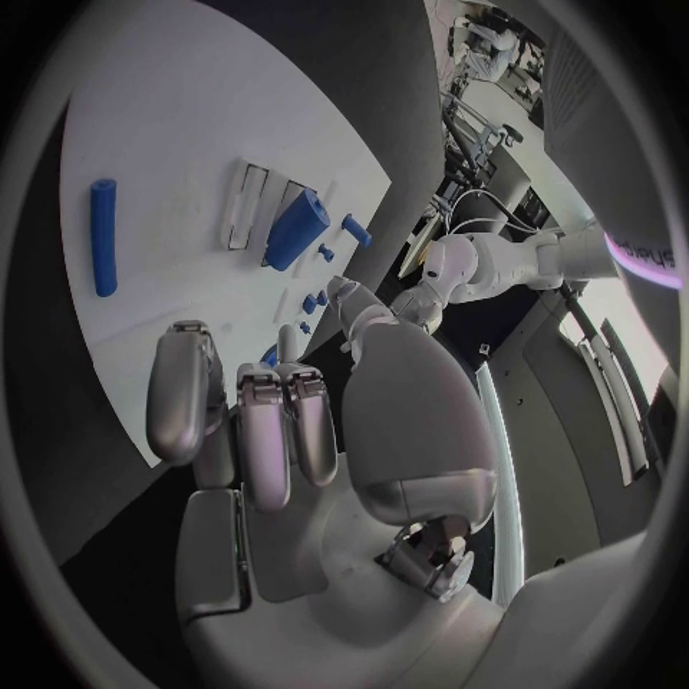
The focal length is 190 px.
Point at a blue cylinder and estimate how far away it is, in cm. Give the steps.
Pixel: (305, 218)
Edges: (280, 217), (309, 245)
Apparent size = √((309 − 280)² + (245 − 217)²) = 40 px
Physical size ≈ 3.1 cm
Distance = focal length × physical size ÷ apparent size = 190 × 3.1 ÷ 40 = 14.7 cm
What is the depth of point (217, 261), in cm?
13.7
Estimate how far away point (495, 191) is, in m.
0.94
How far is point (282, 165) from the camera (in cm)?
12.9
